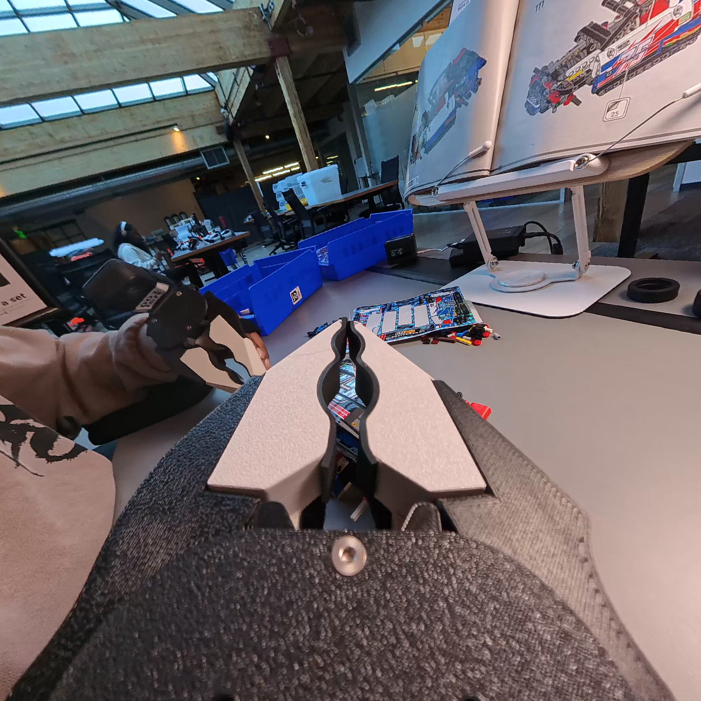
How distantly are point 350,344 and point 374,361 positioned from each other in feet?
0.079

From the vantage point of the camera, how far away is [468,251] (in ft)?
1.947

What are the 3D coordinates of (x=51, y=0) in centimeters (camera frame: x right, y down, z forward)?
(-415.1, -484.9, 408.0)

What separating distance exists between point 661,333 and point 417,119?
0.449 m

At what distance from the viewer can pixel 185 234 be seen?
391.4 centimetres

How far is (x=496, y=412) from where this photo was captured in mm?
268

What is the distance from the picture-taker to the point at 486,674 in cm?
3.8

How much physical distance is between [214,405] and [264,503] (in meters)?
0.409

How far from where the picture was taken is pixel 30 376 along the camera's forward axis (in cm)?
36.4

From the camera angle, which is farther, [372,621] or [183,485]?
[183,485]

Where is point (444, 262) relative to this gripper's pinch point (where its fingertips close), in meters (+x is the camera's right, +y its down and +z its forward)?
(0.214, -0.187, 0.518)

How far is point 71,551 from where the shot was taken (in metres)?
0.253

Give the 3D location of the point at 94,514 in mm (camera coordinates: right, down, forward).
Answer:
(-253, 162, 290)

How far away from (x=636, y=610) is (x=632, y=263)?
0.466 m

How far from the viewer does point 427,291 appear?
1.824ft

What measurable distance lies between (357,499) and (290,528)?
0.650 feet

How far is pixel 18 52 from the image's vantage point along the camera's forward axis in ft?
11.453

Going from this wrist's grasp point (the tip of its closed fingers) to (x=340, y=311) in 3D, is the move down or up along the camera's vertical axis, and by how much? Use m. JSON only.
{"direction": "up", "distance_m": 0.065}

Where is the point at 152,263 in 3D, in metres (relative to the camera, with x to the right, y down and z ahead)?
(-1.869, -0.820, 2.780)

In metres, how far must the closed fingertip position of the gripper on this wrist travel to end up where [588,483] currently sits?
0.194

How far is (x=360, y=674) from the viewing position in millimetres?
38

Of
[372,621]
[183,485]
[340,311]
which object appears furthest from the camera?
[340,311]

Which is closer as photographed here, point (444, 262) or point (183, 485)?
point (183, 485)

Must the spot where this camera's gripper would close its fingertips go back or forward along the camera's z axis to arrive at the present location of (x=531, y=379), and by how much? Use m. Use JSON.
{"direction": "forward", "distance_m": 0.138}

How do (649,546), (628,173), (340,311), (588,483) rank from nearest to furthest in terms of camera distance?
(649,546) < (588,483) < (628,173) < (340,311)

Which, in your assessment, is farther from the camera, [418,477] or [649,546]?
[649,546]

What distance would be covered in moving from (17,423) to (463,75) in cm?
64.5
